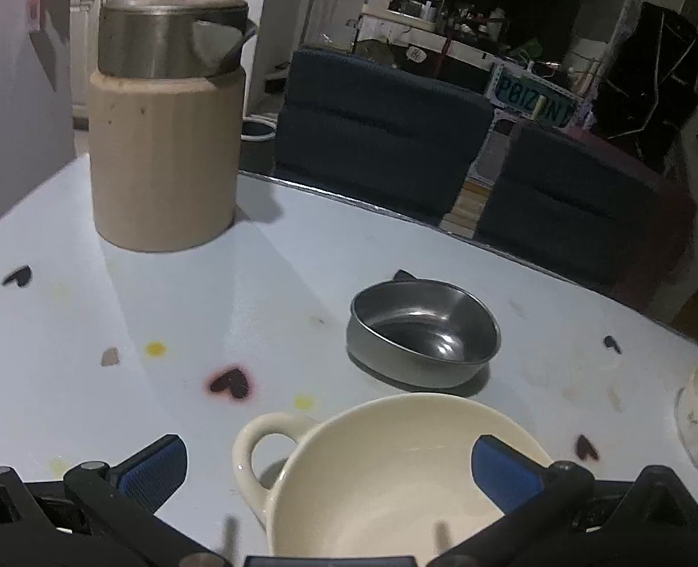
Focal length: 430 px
Query: I'm trying to tell which is farther from the camera, the spot at column 687, row 194 or the round steel bowl at column 421, row 332.
Result: The spot at column 687, row 194
Query: What is the distance between the camera and the cream two-handled bowl at column 388, row 471 (centimeters)?
Result: 24.5 centimeters
Query: How far away does the spot at column 397, row 57 sit from the point where this was shot (centimeters)?
Result: 180.1 centimeters
Query: Depth difference? the spot at column 256, row 212 vs. the spot at column 306, row 436. (Unit: centimeters)
Result: 24.1 centimeters
Query: Guess how far the spot at column 438, row 408 is from the lens. (Unit: centimeters)
Result: 24.7 centimeters
Query: Which is closer to where the photo was taken from, the spot at column 417, row 492 or the spot at column 612, row 280?
Result: The spot at column 417, row 492
Query: How far apart, point to point, are the cream two-handled bowl at column 388, row 471 and the round steel bowl at column 421, row 332 (centimeters)?
Result: 14.0 centimeters
